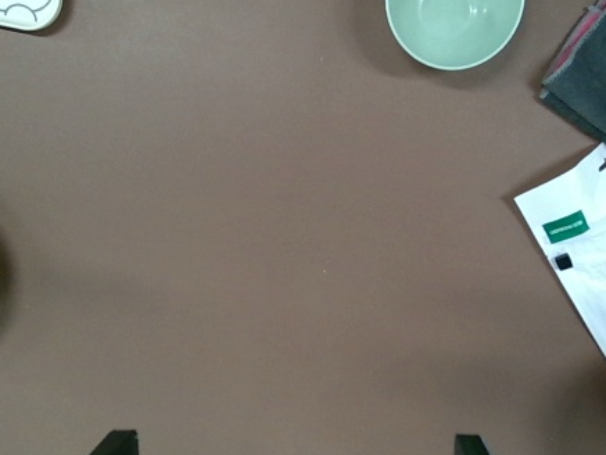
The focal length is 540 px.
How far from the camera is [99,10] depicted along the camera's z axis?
54.5 cm

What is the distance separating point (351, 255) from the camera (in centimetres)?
56.5

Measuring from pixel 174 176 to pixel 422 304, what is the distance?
293mm

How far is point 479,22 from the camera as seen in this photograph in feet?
1.664

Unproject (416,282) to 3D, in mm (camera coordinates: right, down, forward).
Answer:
(121, 58, 564)

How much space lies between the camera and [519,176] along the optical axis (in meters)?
0.537

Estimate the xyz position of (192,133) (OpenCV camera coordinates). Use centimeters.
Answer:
(-11.2, -9.4, 55.7)

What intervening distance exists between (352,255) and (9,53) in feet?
1.317

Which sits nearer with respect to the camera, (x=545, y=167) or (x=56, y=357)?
(x=545, y=167)

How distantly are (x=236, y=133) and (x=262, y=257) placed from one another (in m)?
0.130

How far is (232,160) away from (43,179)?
201 mm

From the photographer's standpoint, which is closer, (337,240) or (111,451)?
(111,451)

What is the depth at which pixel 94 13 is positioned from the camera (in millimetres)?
546

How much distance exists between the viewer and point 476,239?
1.807ft

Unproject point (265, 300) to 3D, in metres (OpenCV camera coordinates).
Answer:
(-0.040, 0.079, 0.581)

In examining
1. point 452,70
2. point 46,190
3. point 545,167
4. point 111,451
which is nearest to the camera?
point 111,451

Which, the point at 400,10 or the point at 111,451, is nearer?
the point at 111,451

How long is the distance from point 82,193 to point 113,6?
0.189 m

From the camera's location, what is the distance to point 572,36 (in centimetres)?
50.6

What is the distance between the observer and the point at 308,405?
597 millimetres

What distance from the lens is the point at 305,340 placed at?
1.918ft

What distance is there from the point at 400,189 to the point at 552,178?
15.6 cm

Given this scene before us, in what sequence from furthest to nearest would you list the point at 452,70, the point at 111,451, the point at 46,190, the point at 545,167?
the point at 46,190, the point at 545,167, the point at 452,70, the point at 111,451
